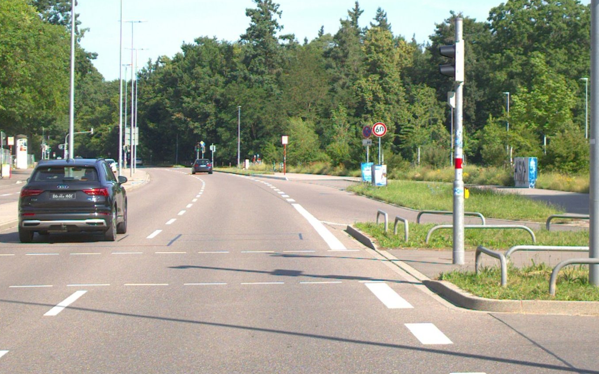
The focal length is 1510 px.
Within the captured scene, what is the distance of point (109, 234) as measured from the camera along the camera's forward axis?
30305mm

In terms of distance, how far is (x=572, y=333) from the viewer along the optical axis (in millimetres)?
12868

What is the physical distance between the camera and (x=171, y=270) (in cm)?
2047

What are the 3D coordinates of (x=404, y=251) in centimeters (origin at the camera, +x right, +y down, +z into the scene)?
(169, 103, 2432)

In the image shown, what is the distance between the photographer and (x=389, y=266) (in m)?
21.1

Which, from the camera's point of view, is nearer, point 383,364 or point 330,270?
point 383,364

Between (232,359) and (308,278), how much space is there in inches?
306

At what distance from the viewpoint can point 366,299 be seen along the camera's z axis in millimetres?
15965

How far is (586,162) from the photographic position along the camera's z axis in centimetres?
7130

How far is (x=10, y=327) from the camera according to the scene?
13506mm

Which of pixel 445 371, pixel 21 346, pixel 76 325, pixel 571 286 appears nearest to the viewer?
pixel 445 371

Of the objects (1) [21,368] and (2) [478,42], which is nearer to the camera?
(1) [21,368]

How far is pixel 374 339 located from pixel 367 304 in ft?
9.61

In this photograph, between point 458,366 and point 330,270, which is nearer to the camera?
point 458,366

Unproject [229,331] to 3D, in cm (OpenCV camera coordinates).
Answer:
(-61, 125, 1310)

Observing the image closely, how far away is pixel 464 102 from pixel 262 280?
175 inches

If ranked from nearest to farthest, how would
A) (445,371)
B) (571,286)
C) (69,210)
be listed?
(445,371) < (571,286) < (69,210)

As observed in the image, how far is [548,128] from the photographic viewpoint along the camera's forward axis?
7399cm

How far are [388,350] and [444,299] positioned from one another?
13.6 ft

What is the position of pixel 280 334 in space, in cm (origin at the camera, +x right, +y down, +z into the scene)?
(-16, 124, 1280)

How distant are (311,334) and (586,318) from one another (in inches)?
114

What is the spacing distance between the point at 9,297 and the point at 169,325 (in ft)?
12.5

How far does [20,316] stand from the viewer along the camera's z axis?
1446 centimetres
